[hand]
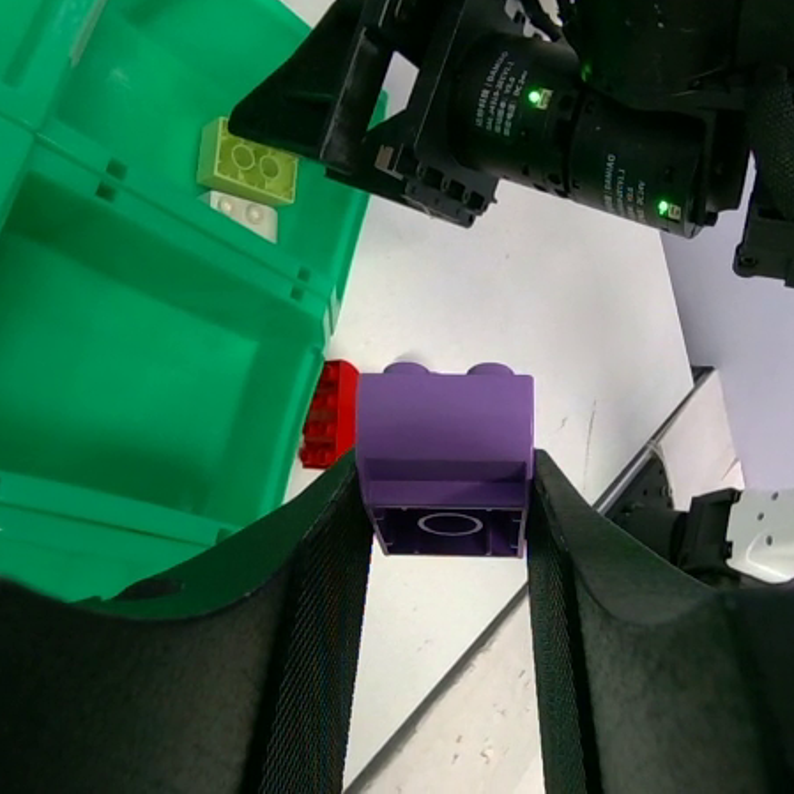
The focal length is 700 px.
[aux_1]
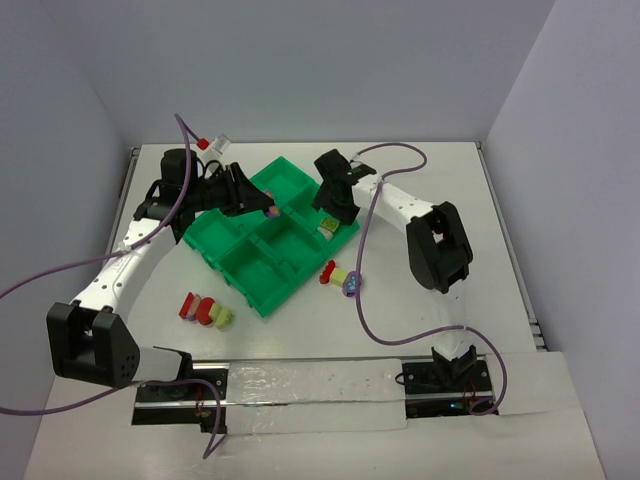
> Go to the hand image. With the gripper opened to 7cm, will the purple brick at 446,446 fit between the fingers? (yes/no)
Yes.
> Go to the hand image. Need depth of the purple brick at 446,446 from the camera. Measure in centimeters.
12cm from the camera.
